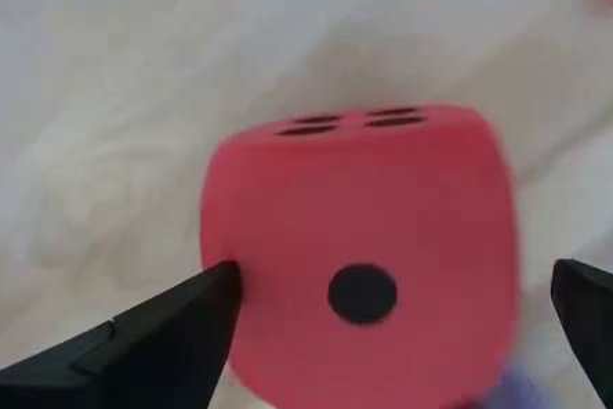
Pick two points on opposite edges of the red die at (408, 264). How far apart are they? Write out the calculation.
Actual size ≈ 6.2 cm
Opposite edges: (244, 279), (515, 255)
Size in the image = sqrt((515 - 244)^2 + (279 - 255)^2) = 272 px
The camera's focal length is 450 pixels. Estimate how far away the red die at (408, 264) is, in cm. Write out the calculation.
Distance = focal length * actual size / size in the image = 450 * 6.2 / 272 = 10.3 cm
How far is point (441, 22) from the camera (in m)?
0.17
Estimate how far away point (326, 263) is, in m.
0.10
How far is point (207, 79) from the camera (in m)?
0.17
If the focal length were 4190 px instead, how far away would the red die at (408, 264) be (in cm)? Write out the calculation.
Distance = focal length * actual size / size in the image = 4190 * 6.2 / 272 = 95.5 cm
